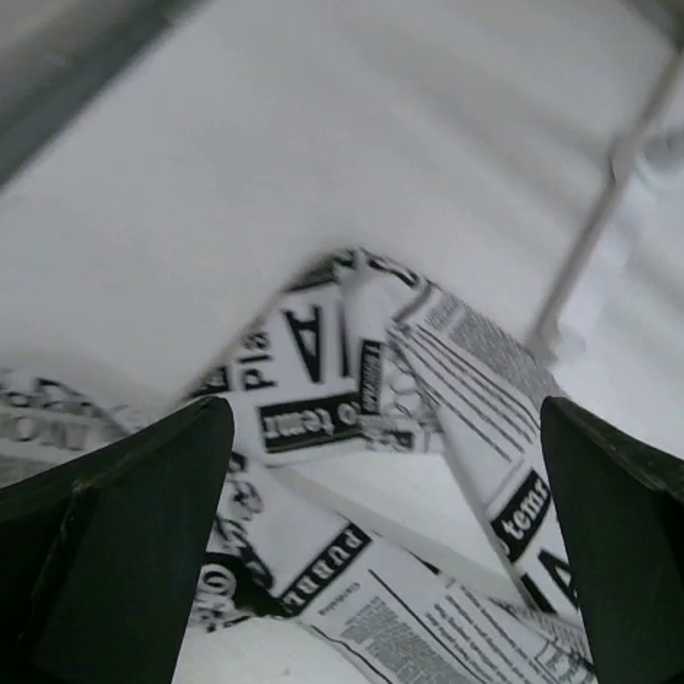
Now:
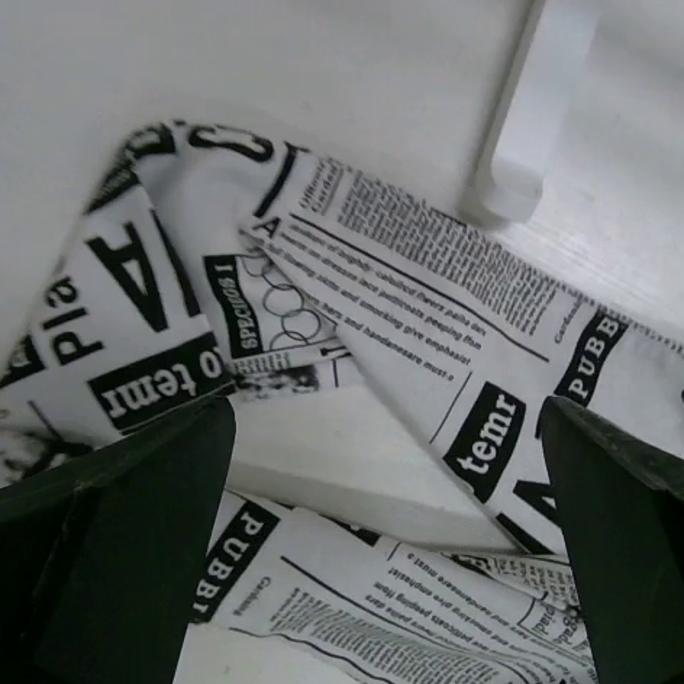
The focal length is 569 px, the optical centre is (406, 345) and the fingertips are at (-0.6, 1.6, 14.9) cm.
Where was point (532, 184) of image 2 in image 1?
[581, 340]
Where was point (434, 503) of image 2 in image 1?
[476, 559]
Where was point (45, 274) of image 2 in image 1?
[241, 326]
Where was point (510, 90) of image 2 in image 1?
[572, 280]
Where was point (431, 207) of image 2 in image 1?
[513, 340]
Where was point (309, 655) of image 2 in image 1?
[357, 670]
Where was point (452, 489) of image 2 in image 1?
[491, 551]
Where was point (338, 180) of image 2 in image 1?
[455, 310]
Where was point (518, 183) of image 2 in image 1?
[572, 337]
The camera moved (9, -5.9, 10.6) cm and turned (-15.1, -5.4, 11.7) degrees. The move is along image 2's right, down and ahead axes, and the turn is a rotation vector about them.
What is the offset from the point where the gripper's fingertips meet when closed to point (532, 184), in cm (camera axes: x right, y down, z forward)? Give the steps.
Match in image 1: (581, 340)
Lens distortion: small
Without the rotation = (581, 340) rotated by (15.1, 5.4, -11.7) degrees = (630, 139)
Disparity in x = 630 − 532 = 98 px
Pixels from centre = 630 − 406 = 224 px
Depth = (focal length × move right − pixels from centre × move ahead) / disparity = (569 × 9 − 224 × 10.6) / 98 = (5121 − 2374.4) / 98 = 2746.6 / 98 = 28.0 cm
Right of the camera = (x − centre x) × depth / focal length = (532 − 406) × 28.0 / 569 = 6.2 cm
Down from the camera = (y − centre y) × depth / focal length = (184 − 345) × 28.0 / 569 = -7.9 cm
Offset = (right, down, depth) − fingertips = (6.2, -7.9, 28.0) − (-0.6, 1.6, 14.9) = (6.8, -9.5, 13.1) cm
Would the fingertips close on that exact spot? no
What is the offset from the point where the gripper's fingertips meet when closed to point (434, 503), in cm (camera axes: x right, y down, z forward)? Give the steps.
Match in image 1: (476, 559)
Lens distortion: small
Without the rotation = (476, 559) rotated by (15.1, 5.4, -11.7) degrees = (551, 380)
Disparity in y = 380 − 503 = -123 px
Pixels from centre = 380 − 345 = 35 px
Depth = (focal length × move down − pixels from centre × move ahead) / disparity = (569 × (-5.9) − 35 × 10.6) / (-123) = (-3357.1 − 371) / (-123) = -3728.1 / (-123) = 30.3 cm
Right of the camera = (x − centre x) × depth / focal length = (434 − 406) × 30.3 / 569 = 1.5 cm
Down from the camera = (y − centre y) × depth / focal length = (503 − 345) × 30.3 / 569 = 8.4 cm
Offset = (right, down, depth) − fingertips = (1.5, 8.4, 30.3) − (-0.6, 1.6, 14.9) = (2.1, 6.8, 15.4) cm
Would the fingertips close on that exact spot? no
